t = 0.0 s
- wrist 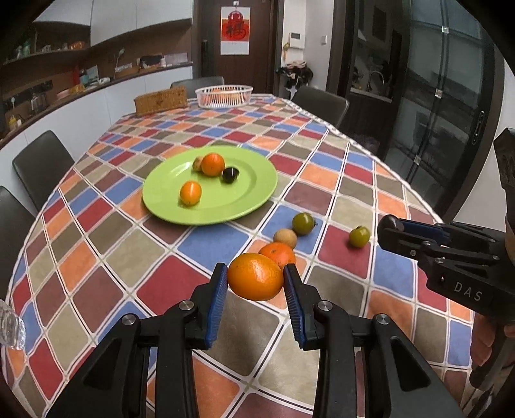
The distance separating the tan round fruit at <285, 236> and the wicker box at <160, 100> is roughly 88.1 centimeters.
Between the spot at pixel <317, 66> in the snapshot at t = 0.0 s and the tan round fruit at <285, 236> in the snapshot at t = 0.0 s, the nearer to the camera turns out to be the tan round fruit at <285, 236> in the snapshot at t = 0.0 s.
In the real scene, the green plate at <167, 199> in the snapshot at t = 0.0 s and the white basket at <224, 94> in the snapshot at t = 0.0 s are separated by 63.5 centimeters, point to point.
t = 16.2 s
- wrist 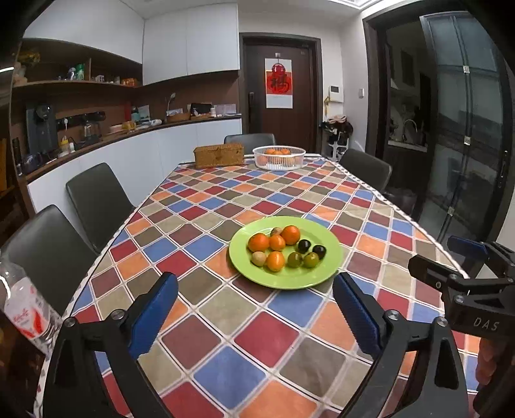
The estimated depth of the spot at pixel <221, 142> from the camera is 188.3 centimeters.
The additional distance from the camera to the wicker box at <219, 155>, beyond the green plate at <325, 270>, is 62.5 centimeters.
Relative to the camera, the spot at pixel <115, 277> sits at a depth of 32.4 centimeters.
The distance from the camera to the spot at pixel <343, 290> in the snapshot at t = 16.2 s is 10.0 centimeters.
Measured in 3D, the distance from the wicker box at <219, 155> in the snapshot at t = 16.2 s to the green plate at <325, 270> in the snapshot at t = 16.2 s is 80.3 centimeters.
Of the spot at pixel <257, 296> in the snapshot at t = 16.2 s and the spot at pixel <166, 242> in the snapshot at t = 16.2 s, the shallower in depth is the spot at pixel <257, 296> in the snapshot at t = 16.2 s.
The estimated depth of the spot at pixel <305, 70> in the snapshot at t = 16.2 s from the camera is 191.8 centimeters.
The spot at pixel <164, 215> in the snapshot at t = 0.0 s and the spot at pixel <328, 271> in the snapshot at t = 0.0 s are 21.3 centimeters apart.
